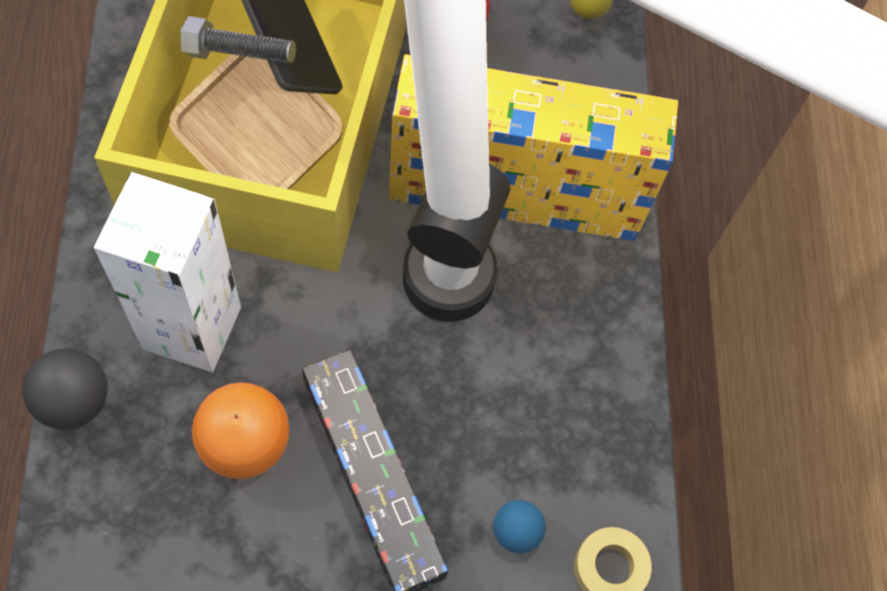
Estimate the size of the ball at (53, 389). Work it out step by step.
Real span ≈ 6.5 cm
Endpoints: (22, 389), (106, 389)
Span in the image = 106 - 22 = 84 px
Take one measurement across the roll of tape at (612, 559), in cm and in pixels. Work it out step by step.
Real span ≈ 6.1 cm
Endpoints: (575, 559), (650, 559)
Span in the image = 650 - 575 = 75 px
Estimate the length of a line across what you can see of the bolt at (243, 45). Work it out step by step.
Real span ≈ 10.1 cm
Endpoints: (180, 35), (295, 54)
Span in the image = √((295 - 180)² + (54 - 35)²) = 117 px
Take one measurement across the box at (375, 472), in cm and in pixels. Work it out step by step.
Real span ≈ 4.6 cm
Endpoints: (348, 484), (400, 462)
Span in the image = √((400 - 348)² + (484 - 462)²) = 56 px
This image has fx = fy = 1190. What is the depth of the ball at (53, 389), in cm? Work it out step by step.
Distance = focal length · real span / span in the image = 1190 · 6.5 / 84 = 92.1 cm
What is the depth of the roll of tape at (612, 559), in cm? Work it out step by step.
Distance = focal length · real span / span in the image = 1190 · 6.1 / 75 = 96.8 cm
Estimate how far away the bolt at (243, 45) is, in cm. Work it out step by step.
Distance = focal length · real span / span in the image = 1190 · 10.1 / 117 = 102.7 cm
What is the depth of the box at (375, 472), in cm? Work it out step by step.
Distance = focal length · real span / span in the image = 1190 · 4.6 / 56 = 97.8 cm
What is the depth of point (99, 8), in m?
1.16
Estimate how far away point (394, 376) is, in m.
1.03
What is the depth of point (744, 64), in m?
1.99
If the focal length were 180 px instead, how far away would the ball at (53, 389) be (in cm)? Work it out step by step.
Distance = focal length · real span / span in the image = 180 · 6.5 / 84 = 13.9 cm
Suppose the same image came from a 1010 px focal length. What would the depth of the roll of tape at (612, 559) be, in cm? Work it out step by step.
Distance = focal length · real span / span in the image = 1010 · 6.1 / 75 = 82.1 cm
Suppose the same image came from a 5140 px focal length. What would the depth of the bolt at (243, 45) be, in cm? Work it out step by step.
Distance = focal length · real span / span in the image = 5140 · 10.1 / 117 = 443.7 cm
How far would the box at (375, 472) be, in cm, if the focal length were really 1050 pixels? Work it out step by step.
Distance = focal length · real span / span in the image = 1050 · 4.6 / 56 = 86.2 cm
